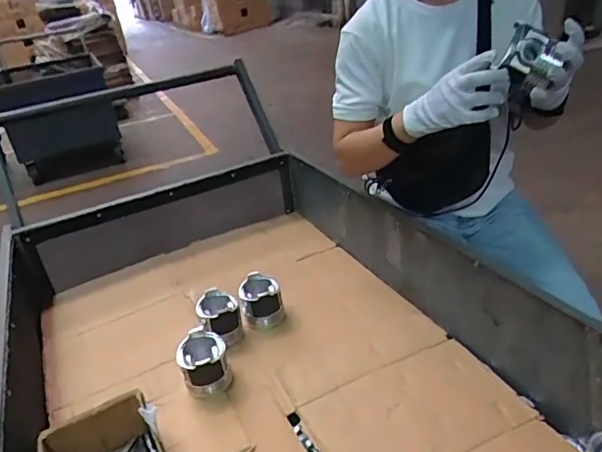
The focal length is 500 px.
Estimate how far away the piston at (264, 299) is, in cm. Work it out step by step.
Edge pixels: (257, 271), (257, 328)
Actual span ≈ 11.9 cm
Apparent span = 328 − 271 = 57 px
Depth = focal length × actual span / apparent span = 500 × 11.9 / 57 = 104.4 cm
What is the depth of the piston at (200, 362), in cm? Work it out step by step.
Edge pixels: (193, 329), (214, 394)
Actual span ≈ 12.3 cm
Apparent span = √((214 − 193)² + (394 − 329)²) = 68 px
Depth = focal length × actual span / apparent span = 500 × 12.3 / 68 = 90.4 cm
